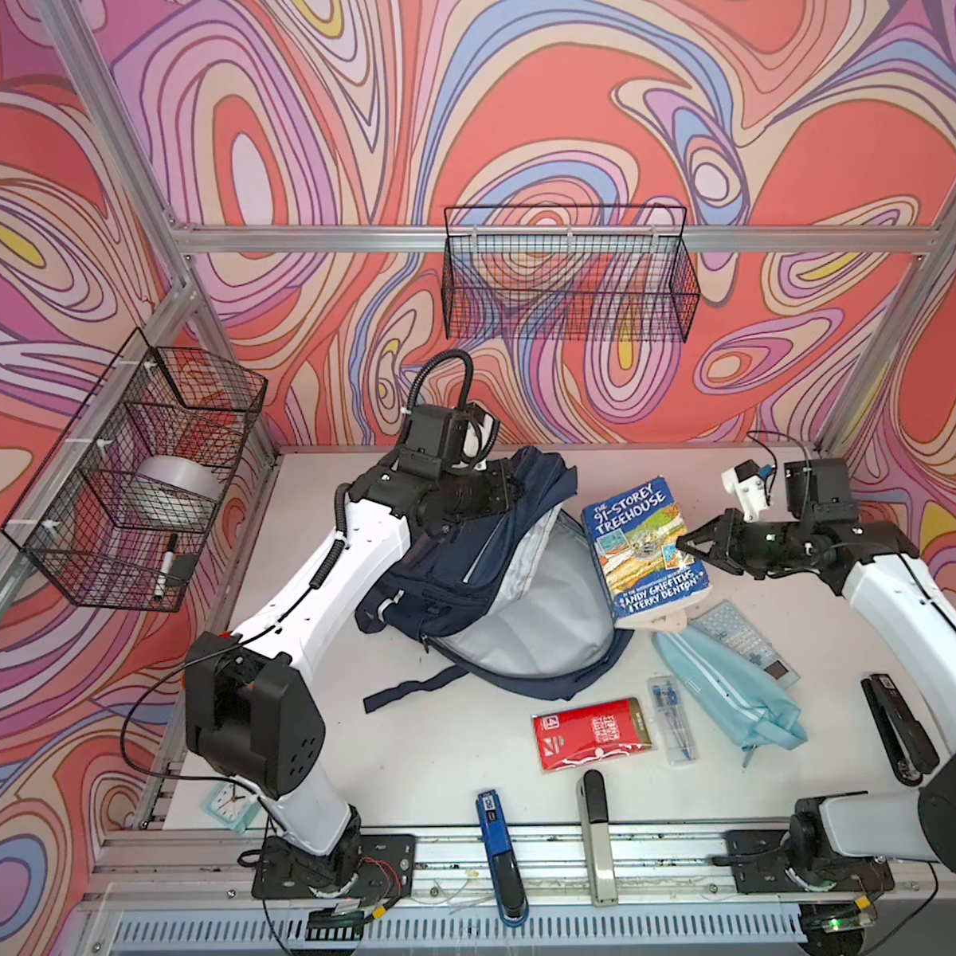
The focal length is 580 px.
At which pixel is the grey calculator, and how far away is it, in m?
(724, 619), 0.966 m
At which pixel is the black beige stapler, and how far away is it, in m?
(597, 816), 0.740 m
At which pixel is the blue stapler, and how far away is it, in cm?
(491, 816), 74.8 cm
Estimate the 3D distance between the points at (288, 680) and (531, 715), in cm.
51.0
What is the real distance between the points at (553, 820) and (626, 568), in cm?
35.7
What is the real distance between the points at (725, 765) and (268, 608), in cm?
67.9
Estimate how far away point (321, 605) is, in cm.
48.7
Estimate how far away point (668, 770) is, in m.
0.826
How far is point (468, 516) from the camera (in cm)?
76.2
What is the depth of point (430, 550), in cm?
95.0
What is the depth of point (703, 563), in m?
0.774
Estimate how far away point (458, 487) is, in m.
0.692
